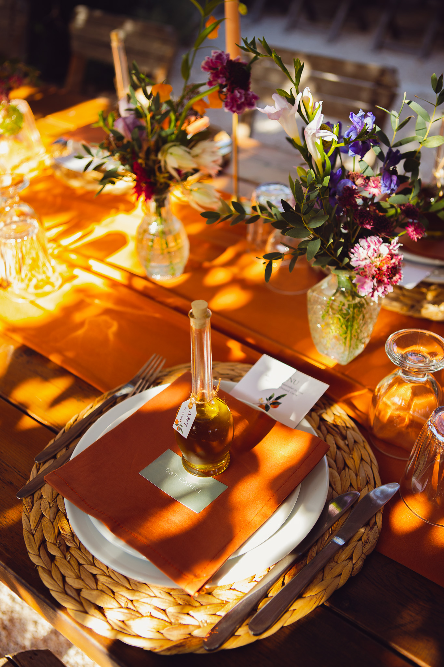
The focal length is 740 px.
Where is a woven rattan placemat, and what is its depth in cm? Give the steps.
Position in the image: (174, 605)
Edges: (54, 597), (379, 485)
Apparent size = sqrt((379 - 54)^2 + (597 - 485)^2) = 344 px
Physical size: about 31.9 cm
Depth = focal length * physical size / apparent size = 740 * 31.9 / 344 = 68.6 cm
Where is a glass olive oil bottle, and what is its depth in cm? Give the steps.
Position in the image: (208, 405)
Edges: (199, 300), (209, 476)
Apparent size = sqrt((209 - 199)^2 + (476 - 300)^2) = 176 px
Physical size: about 17.0 cm
Depth = focal length * physical size / apparent size = 740 * 17.0 / 176 = 71.5 cm
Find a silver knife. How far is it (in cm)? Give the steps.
Position in the image: (275, 574)
Edges: (206, 649), (354, 491)
Apparent size = sqrt((354 - 206)^2 + (649 - 491)^2) = 216 px
Physical size: about 19.6 cm
Depth = focal length * physical size / apparent size = 740 * 19.6 / 216 = 67.1 cm
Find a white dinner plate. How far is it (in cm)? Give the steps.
Position in the image: (247, 553)
Edges: (65, 503), (313, 525)
Apparent size = sqrt((313 - 65)^2 + (525 - 503)^2) = 249 px
Physical size: about 23.5 cm
Depth = focal length * physical size / apparent size = 740 * 23.5 / 249 = 69.8 cm
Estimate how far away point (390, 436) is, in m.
0.82
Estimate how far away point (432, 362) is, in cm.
75.5
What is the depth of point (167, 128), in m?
0.96
